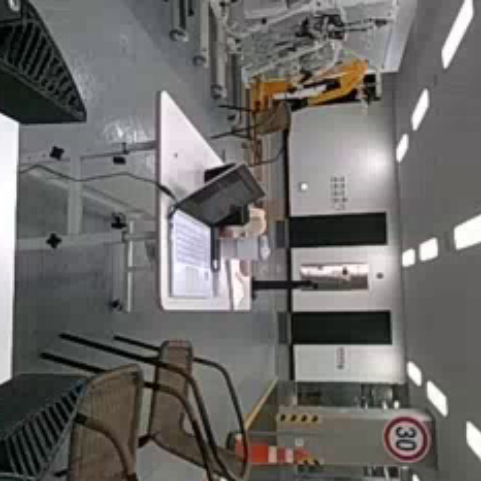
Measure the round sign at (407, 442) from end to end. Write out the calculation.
Actual size: about 46.0 cm
Edges: (407, 418), (407, 463)
Size in the image = 463 - 418 = 45 px
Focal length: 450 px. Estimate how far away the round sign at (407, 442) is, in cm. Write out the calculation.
Distance from the camera = focal length * actual size / size in the image = 450 * 46.0 / 45 = 460.0 cm
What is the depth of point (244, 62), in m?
5.313
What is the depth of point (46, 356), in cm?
170.5
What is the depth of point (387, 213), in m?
9.029
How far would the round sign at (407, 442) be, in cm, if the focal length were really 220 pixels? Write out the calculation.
Distance from the camera = focal length * actual size / size in the image = 220 * 46.0 / 45 = 224.9 cm
